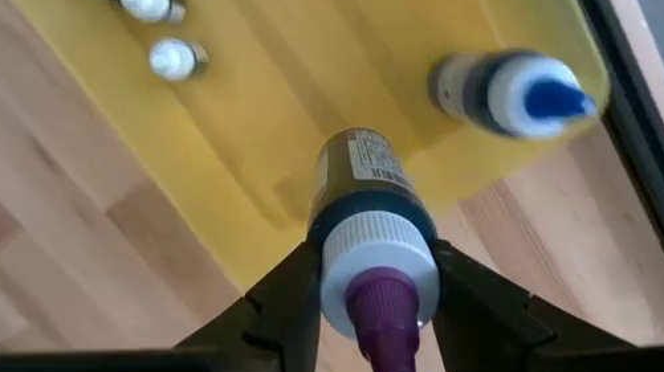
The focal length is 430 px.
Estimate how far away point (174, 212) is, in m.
0.269
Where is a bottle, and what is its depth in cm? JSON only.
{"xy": [510, 90], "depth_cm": 15.2}
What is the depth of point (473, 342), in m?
0.075
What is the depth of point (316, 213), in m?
0.114
